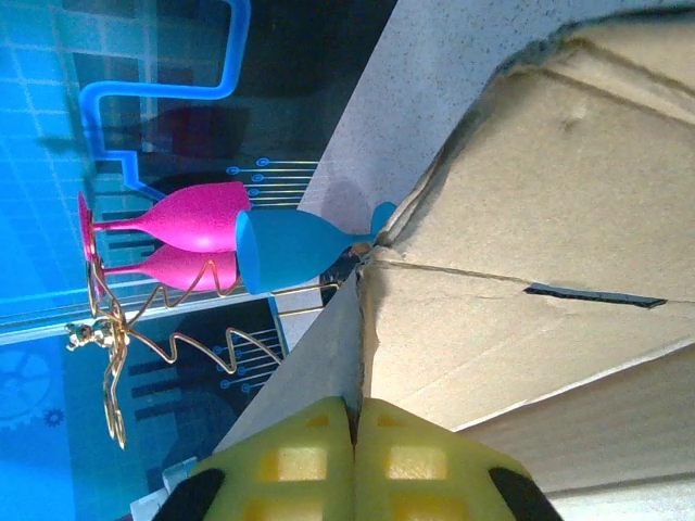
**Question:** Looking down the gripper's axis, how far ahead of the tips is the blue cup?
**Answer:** 29.6 centimetres

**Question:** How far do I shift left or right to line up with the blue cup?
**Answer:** 6.2 centimetres to the left

